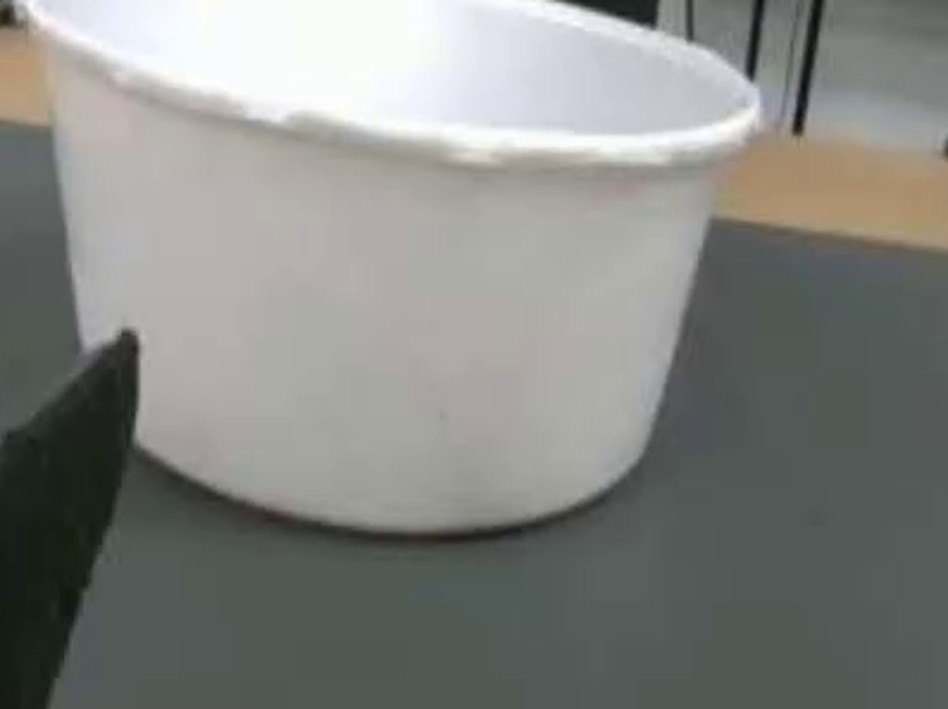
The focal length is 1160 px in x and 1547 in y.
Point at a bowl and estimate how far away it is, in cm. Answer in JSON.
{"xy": [377, 239], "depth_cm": 28.8}
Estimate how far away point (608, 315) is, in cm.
33.0
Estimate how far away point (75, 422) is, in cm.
11.3
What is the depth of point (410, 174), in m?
0.281
